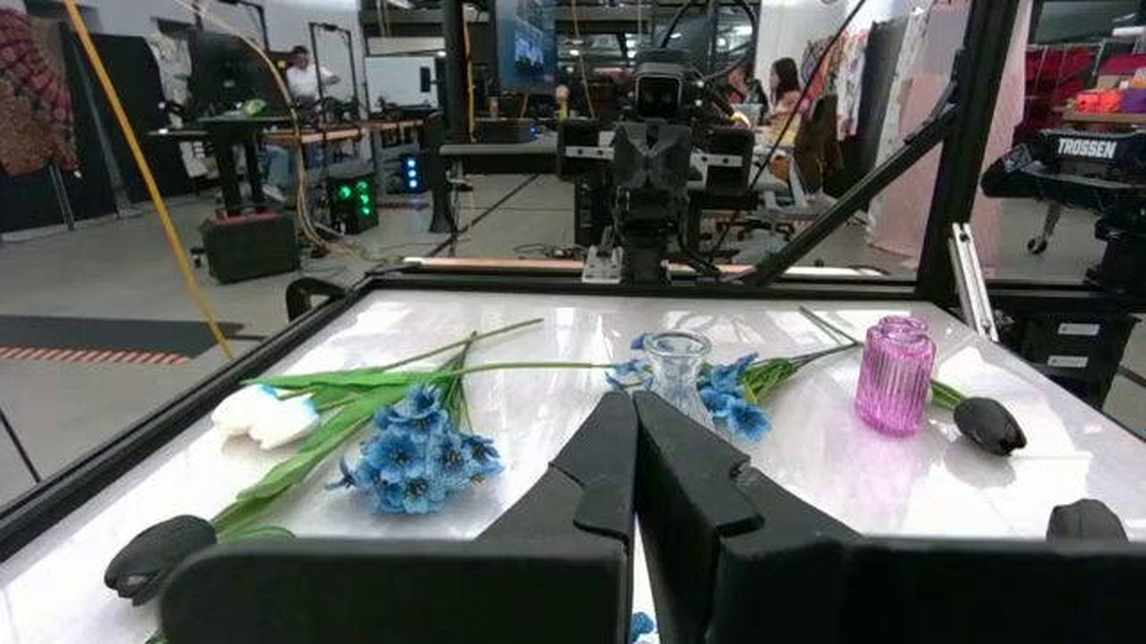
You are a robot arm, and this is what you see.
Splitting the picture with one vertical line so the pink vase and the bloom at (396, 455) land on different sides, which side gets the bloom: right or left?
left
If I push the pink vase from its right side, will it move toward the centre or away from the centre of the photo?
toward the centre
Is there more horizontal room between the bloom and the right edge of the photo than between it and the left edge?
yes
